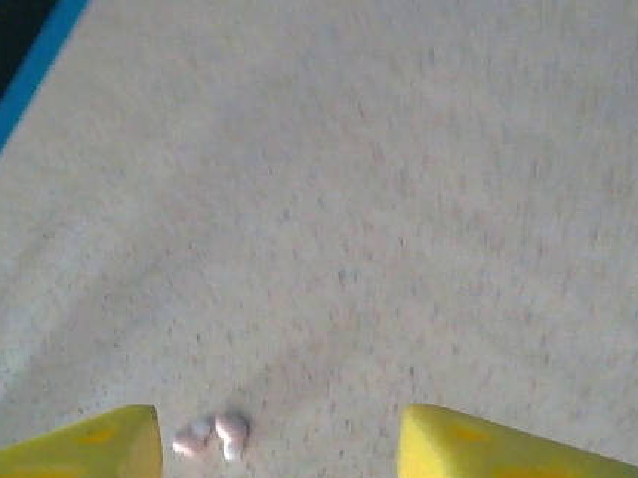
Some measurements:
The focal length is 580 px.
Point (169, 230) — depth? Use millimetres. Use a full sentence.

From the lens, point (169, 230) is about 449 millimetres away.

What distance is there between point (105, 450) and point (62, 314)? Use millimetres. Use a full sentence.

The vector from point (105, 450) to point (62, 314) has a length of 455 millimetres.

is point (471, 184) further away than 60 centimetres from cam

no

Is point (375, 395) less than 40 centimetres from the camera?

yes

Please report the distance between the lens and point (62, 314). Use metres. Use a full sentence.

The distance between the lens and point (62, 314) is 0.483 metres.

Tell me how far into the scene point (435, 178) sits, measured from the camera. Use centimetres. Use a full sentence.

The range from the camera to point (435, 178) is 35.1 centimetres.

